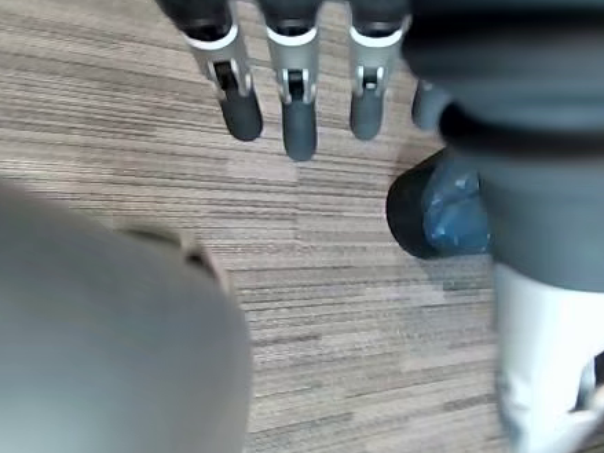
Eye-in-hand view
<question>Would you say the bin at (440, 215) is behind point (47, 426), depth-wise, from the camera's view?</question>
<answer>yes</answer>
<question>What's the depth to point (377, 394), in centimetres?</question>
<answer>about 65.4 cm</answer>
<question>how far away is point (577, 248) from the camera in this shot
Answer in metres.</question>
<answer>about 0.089 m</answer>
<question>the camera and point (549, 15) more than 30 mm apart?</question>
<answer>yes</answer>
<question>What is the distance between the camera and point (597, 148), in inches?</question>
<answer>about 2.8 in</answer>
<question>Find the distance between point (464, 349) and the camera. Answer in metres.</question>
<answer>about 0.729 m</answer>
